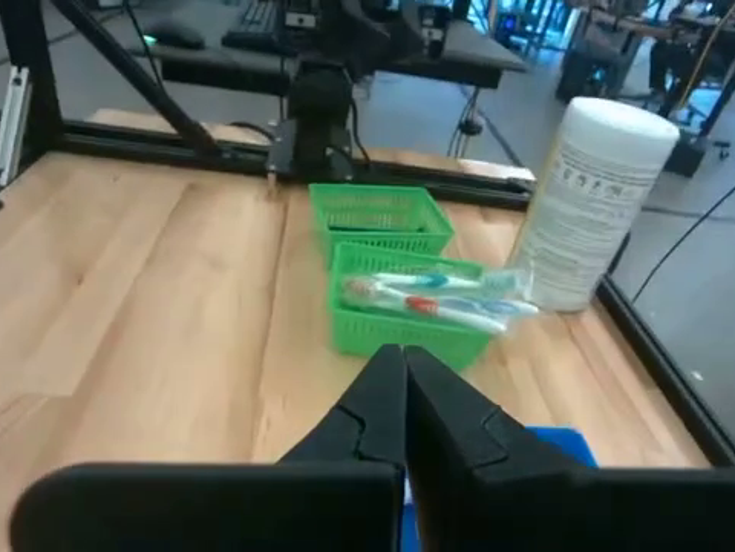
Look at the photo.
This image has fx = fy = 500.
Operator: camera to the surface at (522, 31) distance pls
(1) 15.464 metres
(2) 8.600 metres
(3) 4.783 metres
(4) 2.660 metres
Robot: 3
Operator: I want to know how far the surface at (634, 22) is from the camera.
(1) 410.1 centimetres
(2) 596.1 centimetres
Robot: 1
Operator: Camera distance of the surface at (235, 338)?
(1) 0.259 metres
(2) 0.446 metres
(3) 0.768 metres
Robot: 2
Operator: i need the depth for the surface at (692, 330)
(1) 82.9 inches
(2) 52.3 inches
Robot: 1
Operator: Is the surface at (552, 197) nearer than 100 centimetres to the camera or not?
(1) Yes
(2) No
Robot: 1
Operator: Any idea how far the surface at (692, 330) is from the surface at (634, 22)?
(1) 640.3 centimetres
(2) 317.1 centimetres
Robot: 2
